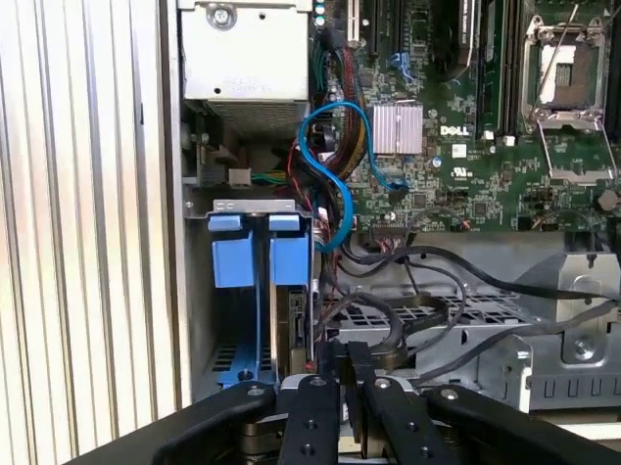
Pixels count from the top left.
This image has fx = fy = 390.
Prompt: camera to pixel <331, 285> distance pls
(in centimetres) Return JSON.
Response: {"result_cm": 36.4}

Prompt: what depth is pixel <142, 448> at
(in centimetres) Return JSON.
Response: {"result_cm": 8.1}

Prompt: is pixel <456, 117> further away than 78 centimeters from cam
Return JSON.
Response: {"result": false}

